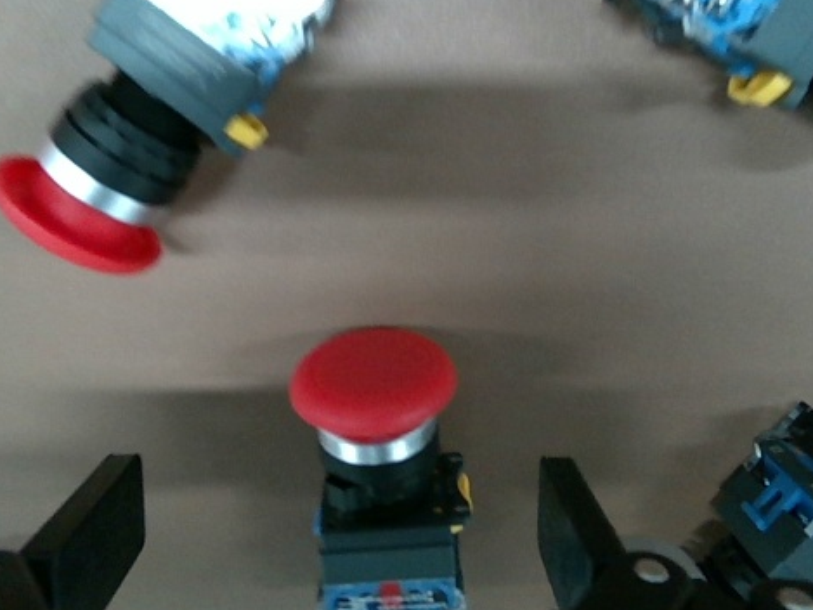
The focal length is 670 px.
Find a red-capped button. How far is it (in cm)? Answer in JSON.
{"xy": [370, 383], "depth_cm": 15.6}
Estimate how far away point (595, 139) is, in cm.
16.4
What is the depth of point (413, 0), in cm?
15.5
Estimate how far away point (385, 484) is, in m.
0.158
